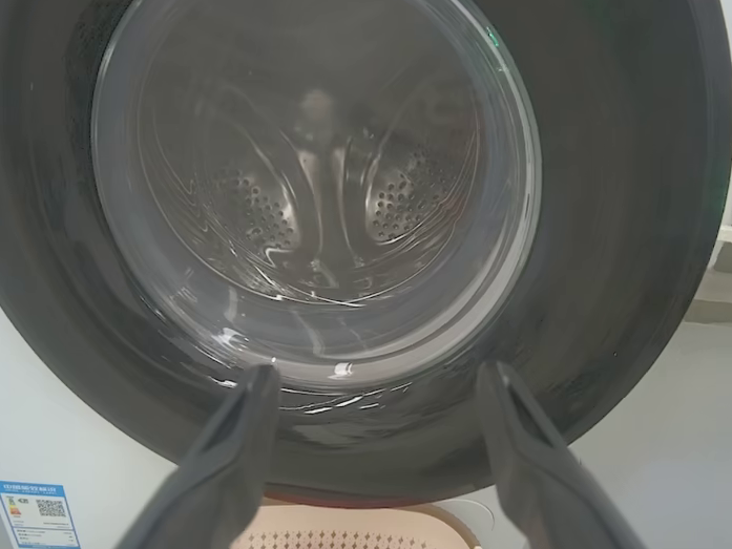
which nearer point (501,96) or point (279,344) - Point (501,96)
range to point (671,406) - 1.042 m
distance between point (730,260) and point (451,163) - 1.759 m
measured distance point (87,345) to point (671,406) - 1.107 m
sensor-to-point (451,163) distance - 0.416 m
